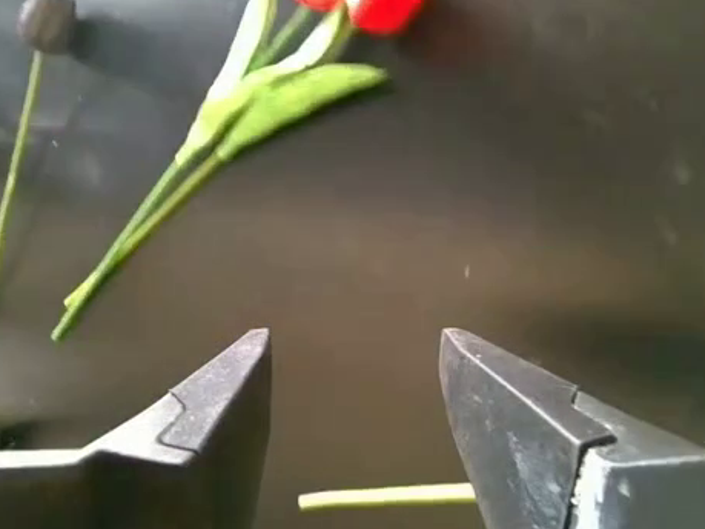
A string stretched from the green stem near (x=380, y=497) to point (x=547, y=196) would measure 14.8 centimeters.
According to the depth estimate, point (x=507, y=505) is 8.0 centimeters from the camera.
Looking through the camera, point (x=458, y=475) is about 20.8 centimeters away.
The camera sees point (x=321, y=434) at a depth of 24.2 centimeters.
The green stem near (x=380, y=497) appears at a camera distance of 22.5 centimeters.
